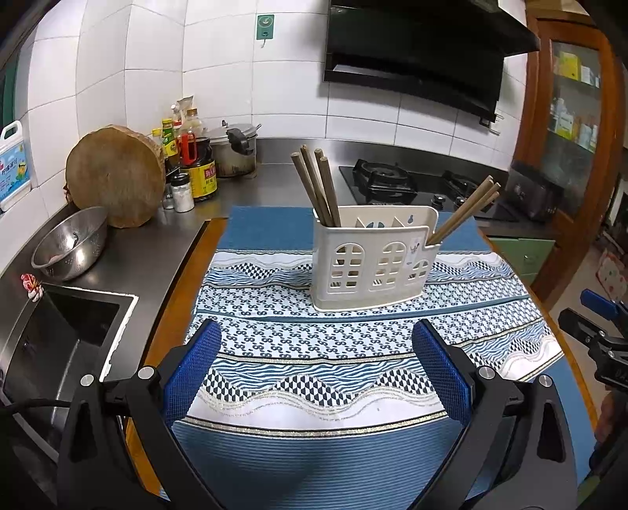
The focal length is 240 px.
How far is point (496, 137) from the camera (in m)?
0.98
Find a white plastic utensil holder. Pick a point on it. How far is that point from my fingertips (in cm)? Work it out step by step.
Where the fingertips would meet: pixel (316, 316), depth: about 13.1 cm
White plastic utensil holder: pixel (373, 261), depth: about 31.2 cm
Ahead = object depth - fingertip depth = 31.2 - 13.1 = 18.1 cm
Right of the fingertips: about 7.5 cm
Down from the fingertips: about -2.5 cm
Distance = sqrt(ahead^2 + right^2 + down^2) = sqrt(18.1^2 + 7.5^2 + (-2.5)^2) = 19.8 cm
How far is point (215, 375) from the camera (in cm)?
26.1
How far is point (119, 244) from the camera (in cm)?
48.6
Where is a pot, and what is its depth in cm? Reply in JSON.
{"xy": [234, 144], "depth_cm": 71.5}
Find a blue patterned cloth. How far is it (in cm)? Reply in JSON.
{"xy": [313, 409], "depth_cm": 23.9}
